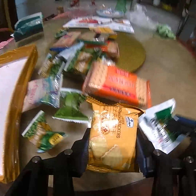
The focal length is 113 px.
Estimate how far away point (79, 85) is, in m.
0.249
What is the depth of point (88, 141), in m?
0.095
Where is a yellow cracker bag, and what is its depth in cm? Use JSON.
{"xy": [111, 136], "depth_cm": 9.8}
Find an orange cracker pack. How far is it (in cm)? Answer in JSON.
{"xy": [119, 86], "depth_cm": 17.9}
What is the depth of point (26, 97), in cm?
16.3
